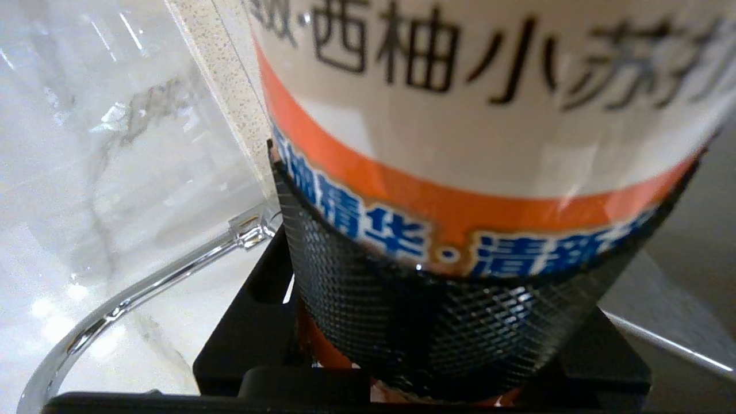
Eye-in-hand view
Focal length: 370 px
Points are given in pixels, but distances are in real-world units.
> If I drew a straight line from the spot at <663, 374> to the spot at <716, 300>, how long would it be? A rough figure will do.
roughly 4 in
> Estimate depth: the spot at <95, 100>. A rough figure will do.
roughly 16 in
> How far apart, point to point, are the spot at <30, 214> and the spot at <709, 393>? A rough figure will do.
roughly 28 in
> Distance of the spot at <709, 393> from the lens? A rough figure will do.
roughly 14 in
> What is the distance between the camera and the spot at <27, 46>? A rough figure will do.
roughly 14 in
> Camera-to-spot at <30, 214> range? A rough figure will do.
roughly 15 in
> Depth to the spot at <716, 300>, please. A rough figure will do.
roughly 15 in
